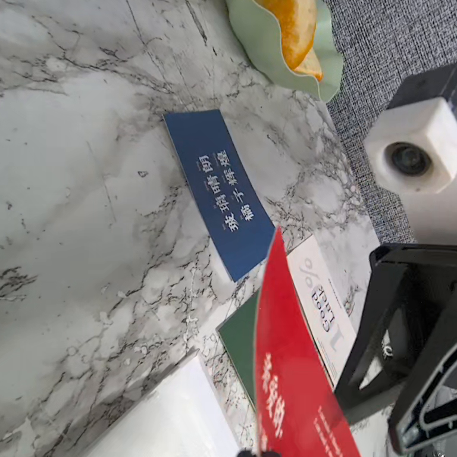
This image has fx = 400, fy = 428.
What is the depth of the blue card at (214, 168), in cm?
33.7
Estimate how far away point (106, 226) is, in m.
0.251
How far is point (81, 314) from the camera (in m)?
0.222
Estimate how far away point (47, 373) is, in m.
0.200
